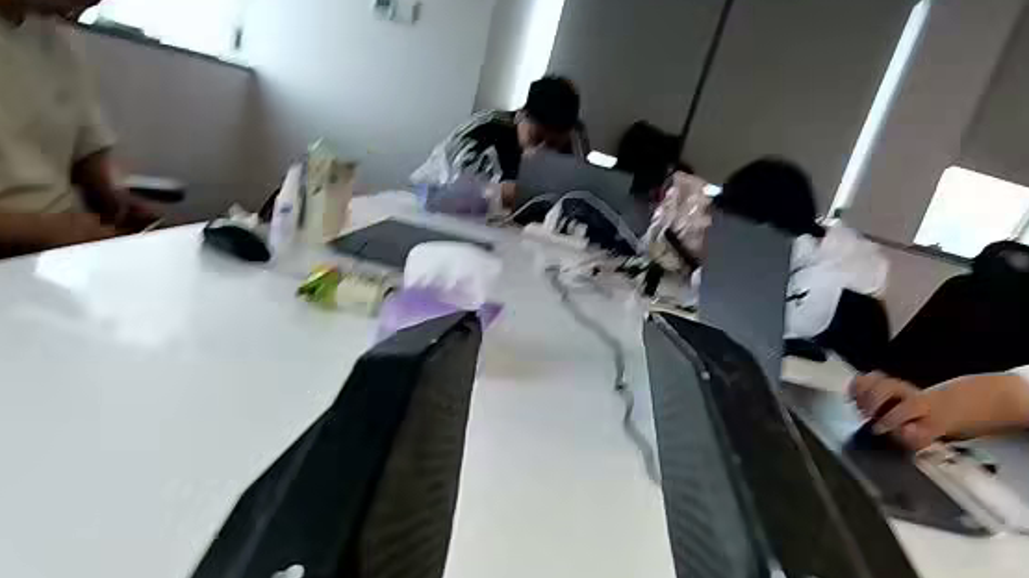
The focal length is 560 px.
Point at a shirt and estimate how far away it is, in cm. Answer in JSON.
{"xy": [41, 115], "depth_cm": 95.1}
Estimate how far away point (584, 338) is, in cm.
72.0
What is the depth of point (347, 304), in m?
0.596
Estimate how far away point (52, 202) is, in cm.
97.8
